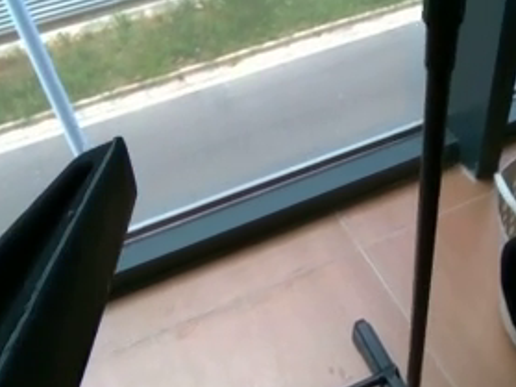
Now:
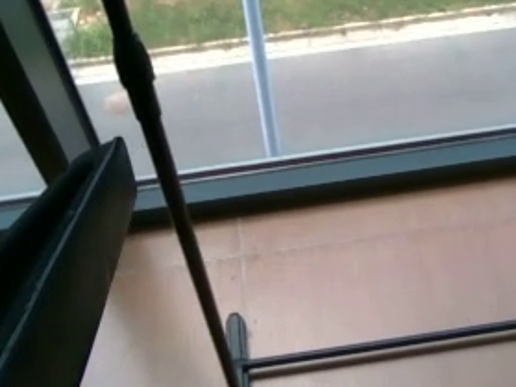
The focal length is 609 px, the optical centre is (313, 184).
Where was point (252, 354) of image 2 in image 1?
out of view
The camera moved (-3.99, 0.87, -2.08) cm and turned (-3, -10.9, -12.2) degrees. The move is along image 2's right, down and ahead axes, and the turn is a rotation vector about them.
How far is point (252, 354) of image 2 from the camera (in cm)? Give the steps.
Same point in image 1: out of view, so can't triangulate
Depth by eye ≈ 132.6 cm
